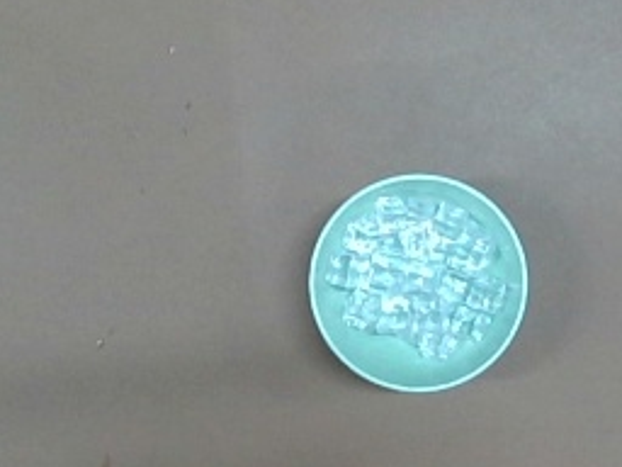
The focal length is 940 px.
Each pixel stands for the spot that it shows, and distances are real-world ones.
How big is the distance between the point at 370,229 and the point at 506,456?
0.598 ft

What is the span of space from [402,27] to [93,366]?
1.001ft

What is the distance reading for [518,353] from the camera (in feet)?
2.030

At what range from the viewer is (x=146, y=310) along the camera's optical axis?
64.6cm

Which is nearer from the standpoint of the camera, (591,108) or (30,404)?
(591,108)

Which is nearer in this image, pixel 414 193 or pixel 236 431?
pixel 414 193

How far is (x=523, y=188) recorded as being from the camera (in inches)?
24.19

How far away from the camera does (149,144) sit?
0.641 meters

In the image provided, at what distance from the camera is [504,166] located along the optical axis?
2.019 feet

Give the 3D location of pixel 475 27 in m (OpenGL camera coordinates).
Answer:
(0.107, 0.132, -0.614)

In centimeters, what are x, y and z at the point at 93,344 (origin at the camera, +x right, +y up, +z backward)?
(-14.5, -7.6, -65.1)

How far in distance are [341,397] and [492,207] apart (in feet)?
0.549

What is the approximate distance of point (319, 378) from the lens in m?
0.635

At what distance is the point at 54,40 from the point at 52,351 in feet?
0.674

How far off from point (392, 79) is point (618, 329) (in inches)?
8.80

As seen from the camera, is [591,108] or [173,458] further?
[173,458]

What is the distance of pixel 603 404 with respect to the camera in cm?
61.4

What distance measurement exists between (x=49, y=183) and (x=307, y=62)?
0.189 m

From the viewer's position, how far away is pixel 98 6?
0.640 metres

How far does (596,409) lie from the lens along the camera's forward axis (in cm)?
61.4

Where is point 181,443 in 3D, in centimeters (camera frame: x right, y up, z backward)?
(-8.8, -14.5, -64.7)
